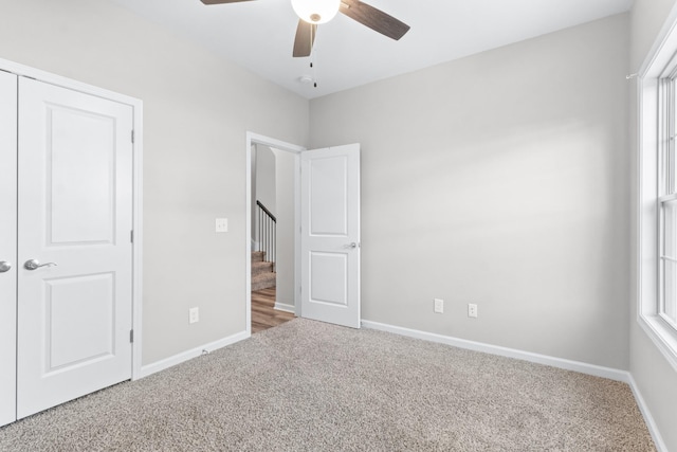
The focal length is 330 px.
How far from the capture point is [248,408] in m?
2.11

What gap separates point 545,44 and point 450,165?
3.89 ft

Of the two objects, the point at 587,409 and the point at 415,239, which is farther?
the point at 415,239

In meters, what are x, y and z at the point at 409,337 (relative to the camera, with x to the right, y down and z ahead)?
(0.73, 1.13, 3.42)

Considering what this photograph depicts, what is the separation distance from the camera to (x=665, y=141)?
1982 millimetres

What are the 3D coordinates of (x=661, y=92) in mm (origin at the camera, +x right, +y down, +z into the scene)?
(1927, -795, 1997)

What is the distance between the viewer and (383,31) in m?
1.96

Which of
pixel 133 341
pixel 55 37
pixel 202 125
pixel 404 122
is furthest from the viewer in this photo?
pixel 404 122

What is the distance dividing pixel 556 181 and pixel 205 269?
9.98ft

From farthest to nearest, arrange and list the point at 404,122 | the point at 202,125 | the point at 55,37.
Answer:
the point at 404,122
the point at 202,125
the point at 55,37

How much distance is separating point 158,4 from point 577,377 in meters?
4.10

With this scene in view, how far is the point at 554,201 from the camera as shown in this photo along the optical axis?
270 centimetres

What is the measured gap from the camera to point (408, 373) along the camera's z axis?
260cm

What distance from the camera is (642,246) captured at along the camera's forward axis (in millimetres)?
2066

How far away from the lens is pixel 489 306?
301 cm

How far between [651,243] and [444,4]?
206 cm

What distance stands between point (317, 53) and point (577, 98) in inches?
85.2

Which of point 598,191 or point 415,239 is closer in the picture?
point 598,191

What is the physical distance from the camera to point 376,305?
3.67 metres

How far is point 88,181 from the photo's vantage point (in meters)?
2.23

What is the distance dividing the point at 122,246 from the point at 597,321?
3585 mm

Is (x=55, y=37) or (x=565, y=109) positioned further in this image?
(x=565, y=109)

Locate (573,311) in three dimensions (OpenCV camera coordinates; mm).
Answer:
(1857, 676, 2643)
